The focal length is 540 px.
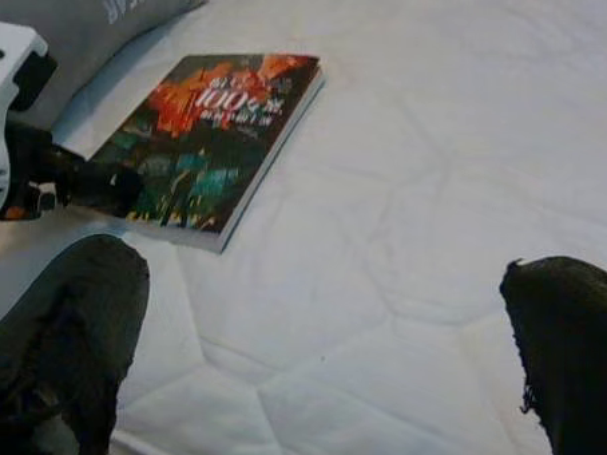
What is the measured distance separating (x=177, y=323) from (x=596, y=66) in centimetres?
38.4

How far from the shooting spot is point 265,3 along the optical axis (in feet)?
1.971

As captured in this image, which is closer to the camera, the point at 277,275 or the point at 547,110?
the point at 277,275

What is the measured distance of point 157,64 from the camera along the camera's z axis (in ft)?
1.781

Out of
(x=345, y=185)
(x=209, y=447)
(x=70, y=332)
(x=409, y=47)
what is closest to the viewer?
(x=70, y=332)

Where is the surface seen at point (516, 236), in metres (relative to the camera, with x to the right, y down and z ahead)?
(0.133, 0.006, 0.343)

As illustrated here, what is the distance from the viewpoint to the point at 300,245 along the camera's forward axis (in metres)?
0.360

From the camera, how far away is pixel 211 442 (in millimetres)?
328

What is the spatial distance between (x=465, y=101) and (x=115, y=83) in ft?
1.089

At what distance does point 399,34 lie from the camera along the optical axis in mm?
514

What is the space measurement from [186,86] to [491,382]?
0.351 m

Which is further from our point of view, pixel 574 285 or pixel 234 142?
pixel 234 142

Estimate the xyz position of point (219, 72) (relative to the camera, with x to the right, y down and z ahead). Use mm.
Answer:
(-76, -139, 485)

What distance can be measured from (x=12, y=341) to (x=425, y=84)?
0.436 m

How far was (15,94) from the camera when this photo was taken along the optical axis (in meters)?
0.315

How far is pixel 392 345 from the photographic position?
31.1 centimetres

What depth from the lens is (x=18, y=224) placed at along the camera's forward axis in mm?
414

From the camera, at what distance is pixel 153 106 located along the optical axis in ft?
1.555

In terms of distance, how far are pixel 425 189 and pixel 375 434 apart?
166mm

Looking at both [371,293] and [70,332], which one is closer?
[70,332]

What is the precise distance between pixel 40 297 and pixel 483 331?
0.902ft

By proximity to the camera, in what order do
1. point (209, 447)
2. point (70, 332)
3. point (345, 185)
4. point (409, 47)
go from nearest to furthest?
point (70, 332), point (209, 447), point (345, 185), point (409, 47)

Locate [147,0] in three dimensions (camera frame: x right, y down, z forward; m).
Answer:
(-0.162, -0.235, 0.554)
